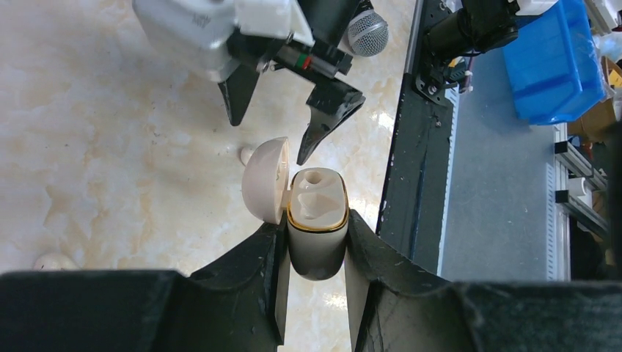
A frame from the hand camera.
I want to know how far pixel (143, 149) is from the camera. (Unit: centimeters) Just the number.
=> 25.9
Can you tell how far pixel (253, 317) is from the camera in centimeters? Just the number.
=> 6.3
How much is the distance from pixel (161, 50) to pixel (543, 195) in centimeters? Just the number.
=> 78.1
Quick check: how far is pixel (500, 207) from pixel (456, 33) in centimeters? Just the number.
=> 31.2
Using depth, how far is pixel (143, 149) from pixel (67, 79) in centimeters? Just the number.
=> 7.2
Camera-wise, pixel (543, 195) or pixel (500, 207), which is closer?
=> pixel (500, 207)
the depth at pixel (161, 50) in centimeters? Just the number.
=> 13.5
Tell me how much more distant pixel (456, 33) is than pixel (67, 79). (Unit: centimeters) Just the number.
=> 21.9
